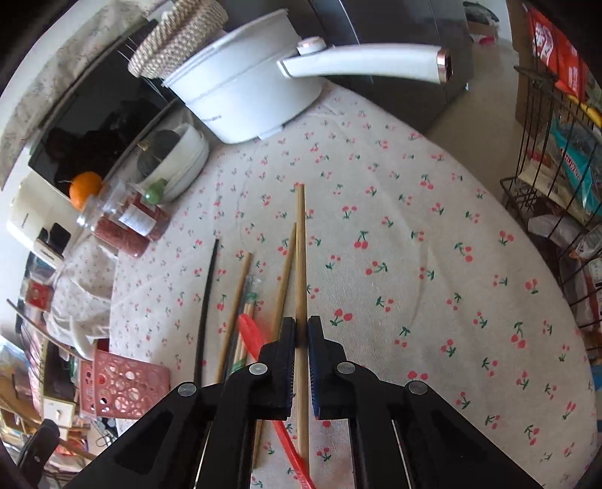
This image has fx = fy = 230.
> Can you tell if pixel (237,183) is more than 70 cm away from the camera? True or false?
False.
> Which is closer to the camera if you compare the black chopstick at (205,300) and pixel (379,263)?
Going with pixel (379,263).
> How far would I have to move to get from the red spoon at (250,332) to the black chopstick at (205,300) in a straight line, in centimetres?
approx 8.2 cm
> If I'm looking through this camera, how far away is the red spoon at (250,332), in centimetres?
18.3 cm or so.
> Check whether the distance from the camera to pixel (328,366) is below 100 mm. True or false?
True.
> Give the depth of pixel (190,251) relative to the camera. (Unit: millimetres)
Around 285 mm.
